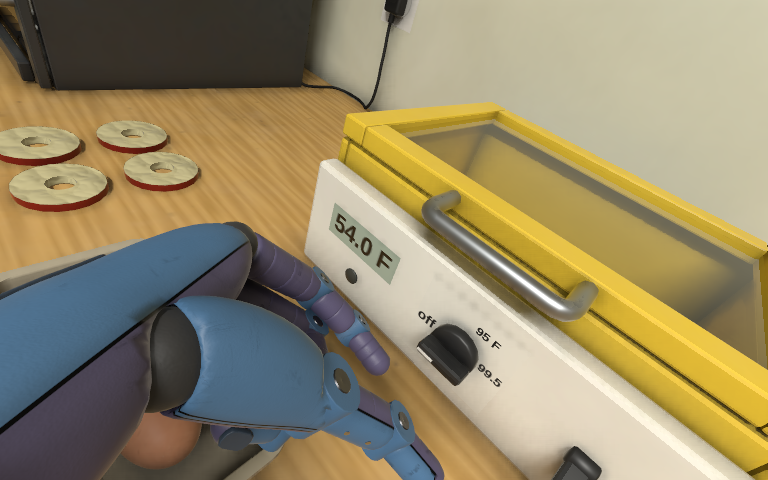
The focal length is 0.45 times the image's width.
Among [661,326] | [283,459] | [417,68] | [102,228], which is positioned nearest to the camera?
[661,326]

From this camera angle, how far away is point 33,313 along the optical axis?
2.39 inches

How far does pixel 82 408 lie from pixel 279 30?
735 mm

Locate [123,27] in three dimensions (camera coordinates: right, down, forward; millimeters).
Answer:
(-359, -293, 498)

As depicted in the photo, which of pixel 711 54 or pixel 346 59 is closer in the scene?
pixel 711 54

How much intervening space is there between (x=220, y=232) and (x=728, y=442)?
0.260m

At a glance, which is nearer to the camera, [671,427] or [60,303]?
[60,303]

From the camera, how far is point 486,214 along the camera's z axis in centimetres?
23.9

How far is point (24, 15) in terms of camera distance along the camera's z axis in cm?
42.8

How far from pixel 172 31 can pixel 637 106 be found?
0.664 m

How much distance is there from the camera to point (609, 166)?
388 millimetres

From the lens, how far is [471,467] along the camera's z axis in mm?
256

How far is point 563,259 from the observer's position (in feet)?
0.703

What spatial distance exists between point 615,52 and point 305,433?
1.870 feet

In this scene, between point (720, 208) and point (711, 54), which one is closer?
point (711, 54)

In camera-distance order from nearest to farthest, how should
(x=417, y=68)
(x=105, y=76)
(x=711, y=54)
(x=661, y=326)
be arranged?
1. (x=661, y=326)
2. (x=711, y=54)
3. (x=105, y=76)
4. (x=417, y=68)

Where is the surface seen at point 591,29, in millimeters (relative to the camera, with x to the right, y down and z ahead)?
(275, -279, 480)

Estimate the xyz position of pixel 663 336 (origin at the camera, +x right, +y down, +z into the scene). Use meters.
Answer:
(0.147, 0.051, 0.190)

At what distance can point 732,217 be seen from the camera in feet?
1.447

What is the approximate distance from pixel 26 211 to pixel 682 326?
499 mm

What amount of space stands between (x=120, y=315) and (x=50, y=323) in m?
0.010

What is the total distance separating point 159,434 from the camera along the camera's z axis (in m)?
0.184

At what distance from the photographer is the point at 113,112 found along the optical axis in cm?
48.6
